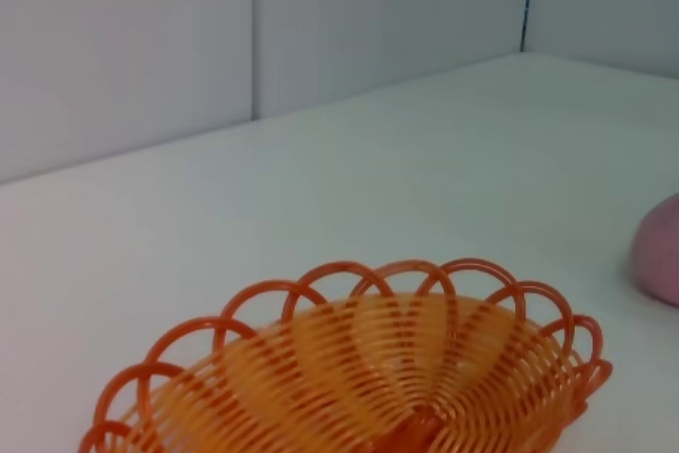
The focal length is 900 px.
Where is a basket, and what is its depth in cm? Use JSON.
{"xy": [361, 425], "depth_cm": 30.2}
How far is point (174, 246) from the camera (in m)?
0.438
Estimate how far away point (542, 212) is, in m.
0.515
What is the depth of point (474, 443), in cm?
29.7
